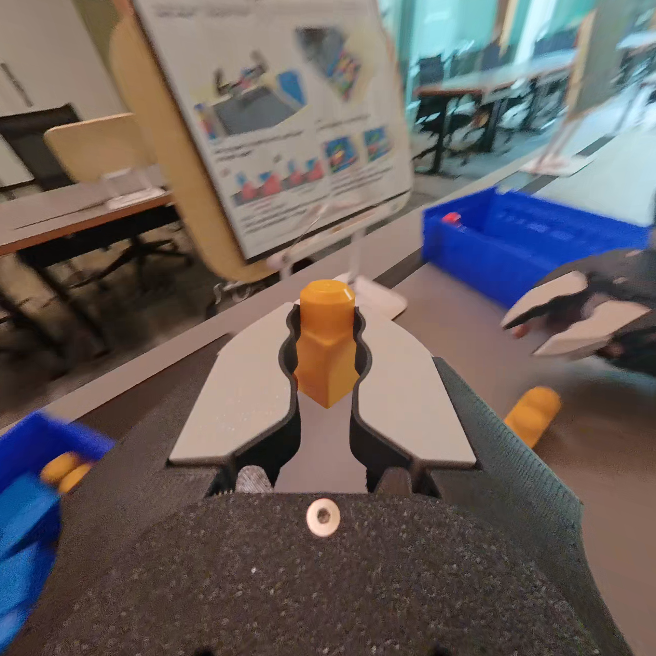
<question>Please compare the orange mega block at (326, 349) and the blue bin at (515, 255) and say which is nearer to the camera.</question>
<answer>The orange mega block is closer to the camera.</answer>
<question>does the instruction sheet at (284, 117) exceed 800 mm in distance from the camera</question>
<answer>No</answer>
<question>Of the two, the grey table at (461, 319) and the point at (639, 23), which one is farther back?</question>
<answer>The point at (639, 23) is deeper.</answer>
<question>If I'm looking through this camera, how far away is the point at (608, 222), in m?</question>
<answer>0.457 m, roughly.</answer>
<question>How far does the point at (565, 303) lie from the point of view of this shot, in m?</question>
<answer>It's about 0.289 m away.</answer>
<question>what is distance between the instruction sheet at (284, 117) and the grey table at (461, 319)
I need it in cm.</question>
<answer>Straight line: 38.2 cm.</answer>
